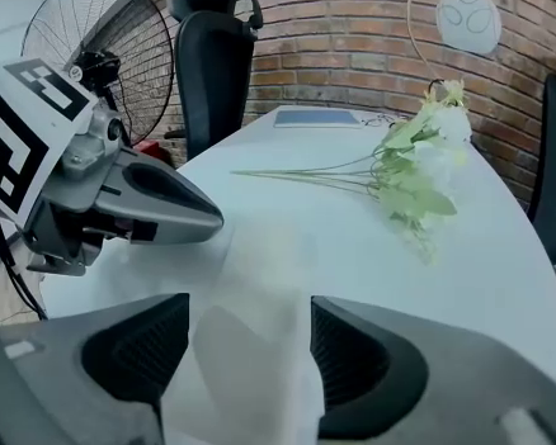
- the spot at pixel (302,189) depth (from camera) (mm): 255
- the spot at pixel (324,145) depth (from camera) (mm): 357
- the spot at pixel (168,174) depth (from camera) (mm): 149
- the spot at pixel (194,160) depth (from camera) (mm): 338
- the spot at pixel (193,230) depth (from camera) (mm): 142
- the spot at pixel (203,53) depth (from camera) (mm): 237
